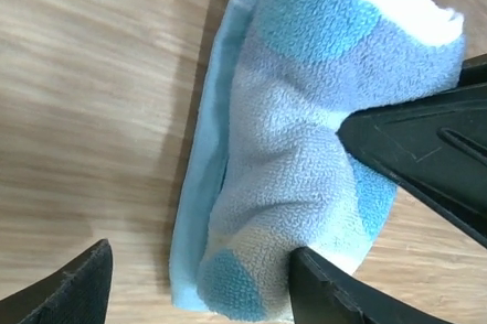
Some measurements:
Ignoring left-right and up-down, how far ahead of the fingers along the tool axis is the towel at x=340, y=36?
33mm.
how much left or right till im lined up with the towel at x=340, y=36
Right by 40mm.
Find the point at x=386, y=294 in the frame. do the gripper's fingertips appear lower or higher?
Higher.
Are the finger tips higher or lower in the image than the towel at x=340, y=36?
Lower.
